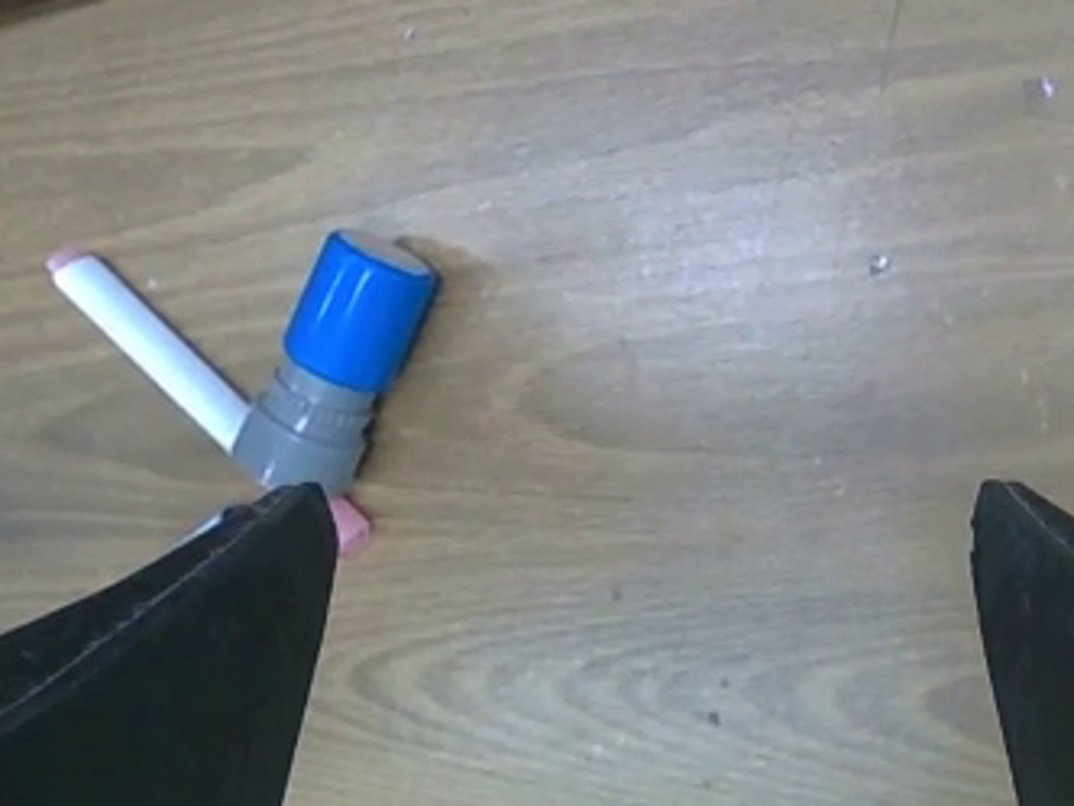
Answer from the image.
The estimated depth of the blue cap @ x=370, y=289 from the camera is 29.4 cm.
To grasp the blue cap @ x=370, y=289, the gripper must open about 2.8 cm.
